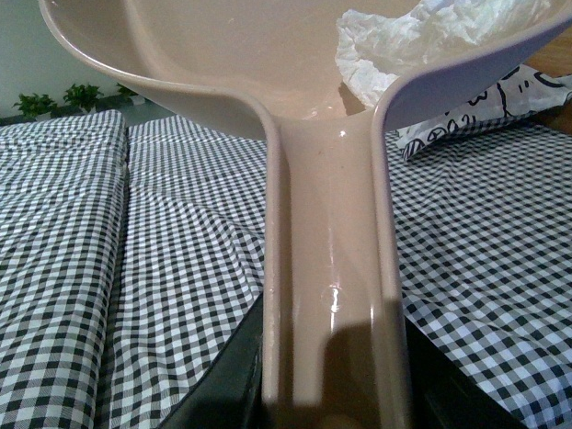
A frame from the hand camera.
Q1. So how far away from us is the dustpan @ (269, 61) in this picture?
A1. About 18.1 centimetres.

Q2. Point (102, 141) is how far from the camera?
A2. About 110.0 centimetres.

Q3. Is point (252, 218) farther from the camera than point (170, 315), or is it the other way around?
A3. Point (252, 218).

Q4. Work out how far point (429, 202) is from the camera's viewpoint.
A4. About 69.7 centimetres.

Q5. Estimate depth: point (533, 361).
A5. About 38.6 centimetres.

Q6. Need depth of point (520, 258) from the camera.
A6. About 52.5 centimetres.

